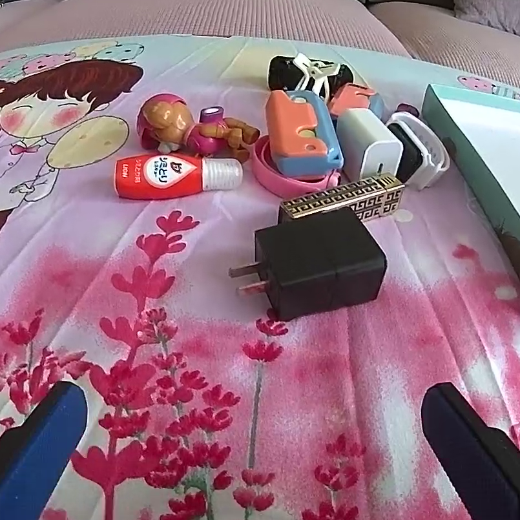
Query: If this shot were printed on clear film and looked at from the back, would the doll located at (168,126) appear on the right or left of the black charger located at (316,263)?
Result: right
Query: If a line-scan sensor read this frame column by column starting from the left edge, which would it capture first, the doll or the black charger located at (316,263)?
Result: the doll
